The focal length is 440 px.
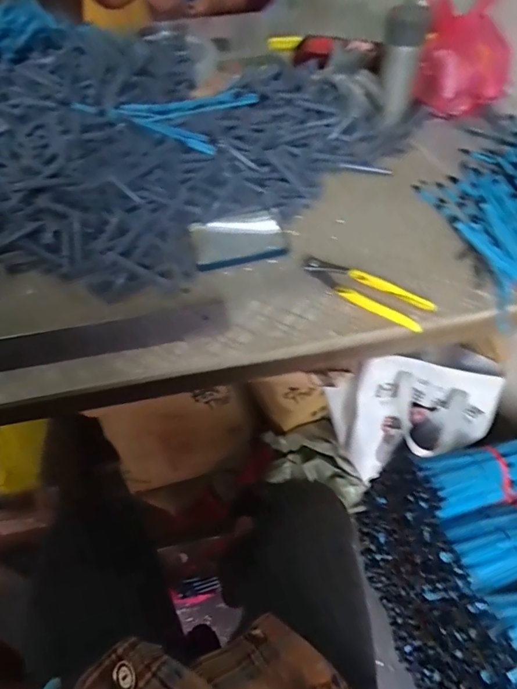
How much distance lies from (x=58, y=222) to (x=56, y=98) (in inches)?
12.82

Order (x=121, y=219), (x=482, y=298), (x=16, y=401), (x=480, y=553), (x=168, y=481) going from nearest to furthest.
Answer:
(x=16, y=401) → (x=482, y=298) → (x=121, y=219) → (x=480, y=553) → (x=168, y=481)

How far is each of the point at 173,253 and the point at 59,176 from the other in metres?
0.211

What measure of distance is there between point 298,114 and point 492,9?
0.457 meters

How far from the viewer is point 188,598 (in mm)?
995

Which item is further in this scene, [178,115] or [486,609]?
[178,115]

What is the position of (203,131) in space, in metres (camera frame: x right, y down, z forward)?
(-0.093, -0.361, 0.742)

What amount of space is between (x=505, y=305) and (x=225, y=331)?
0.335 metres

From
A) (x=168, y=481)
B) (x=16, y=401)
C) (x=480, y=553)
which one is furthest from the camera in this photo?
(x=168, y=481)

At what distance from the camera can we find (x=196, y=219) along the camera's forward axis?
2.034 feet

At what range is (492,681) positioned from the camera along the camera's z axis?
0.657m

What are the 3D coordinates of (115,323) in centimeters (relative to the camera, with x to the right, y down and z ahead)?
(-15.8, -2.4, 48.6)

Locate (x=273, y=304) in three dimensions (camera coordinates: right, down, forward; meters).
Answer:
(0.018, -0.049, 0.535)

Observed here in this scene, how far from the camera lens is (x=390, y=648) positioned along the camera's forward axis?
0.950m

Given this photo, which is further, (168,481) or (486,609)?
(168,481)

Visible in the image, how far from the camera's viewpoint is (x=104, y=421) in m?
0.957

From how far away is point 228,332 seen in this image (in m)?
0.505

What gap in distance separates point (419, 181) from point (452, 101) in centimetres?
22.2

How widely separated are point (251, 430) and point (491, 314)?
69.0 cm

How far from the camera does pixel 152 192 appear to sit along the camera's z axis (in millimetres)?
636

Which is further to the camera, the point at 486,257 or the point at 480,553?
the point at 480,553

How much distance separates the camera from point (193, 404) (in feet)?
3.044

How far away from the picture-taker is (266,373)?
53.1 cm
